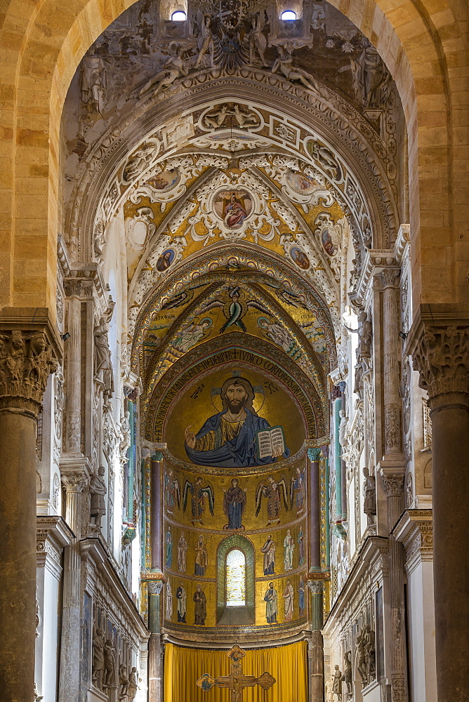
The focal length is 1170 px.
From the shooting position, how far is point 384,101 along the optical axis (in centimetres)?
2112

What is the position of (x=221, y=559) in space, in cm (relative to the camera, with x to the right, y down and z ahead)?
(-40, 635, 3562)

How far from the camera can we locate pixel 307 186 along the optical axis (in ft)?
84.6

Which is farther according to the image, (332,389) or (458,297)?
(332,389)

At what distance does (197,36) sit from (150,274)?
25.5 ft

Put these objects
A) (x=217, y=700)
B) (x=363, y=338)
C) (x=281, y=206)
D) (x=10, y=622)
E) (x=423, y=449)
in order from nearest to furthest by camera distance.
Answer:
(x=10, y=622) < (x=423, y=449) < (x=363, y=338) < (x=281, y=206) < (x=217, y=700)

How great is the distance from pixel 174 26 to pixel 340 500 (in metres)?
12.7

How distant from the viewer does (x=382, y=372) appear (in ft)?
68.6

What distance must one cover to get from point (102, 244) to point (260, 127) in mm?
3908

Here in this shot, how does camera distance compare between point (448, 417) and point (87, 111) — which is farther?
point (87, 111)

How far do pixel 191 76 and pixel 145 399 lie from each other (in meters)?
12.9

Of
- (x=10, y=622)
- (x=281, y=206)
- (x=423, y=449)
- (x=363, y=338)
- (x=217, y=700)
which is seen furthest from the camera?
(x=217, y=700)

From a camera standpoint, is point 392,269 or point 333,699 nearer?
point 392,269

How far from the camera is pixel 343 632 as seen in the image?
1061 inches

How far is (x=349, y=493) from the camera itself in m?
27.5

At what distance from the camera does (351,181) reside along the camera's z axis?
21719 millimetres

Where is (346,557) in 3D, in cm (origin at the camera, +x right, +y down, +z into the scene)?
(264, 487, 2748)

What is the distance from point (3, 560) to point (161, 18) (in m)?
13.5

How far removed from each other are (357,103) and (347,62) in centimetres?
77

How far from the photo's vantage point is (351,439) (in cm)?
2678

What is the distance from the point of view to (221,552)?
117ft

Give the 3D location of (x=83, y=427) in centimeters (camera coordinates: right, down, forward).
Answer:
(-270, 137, 2084)

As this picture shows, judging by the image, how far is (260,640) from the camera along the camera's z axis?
3400 cm
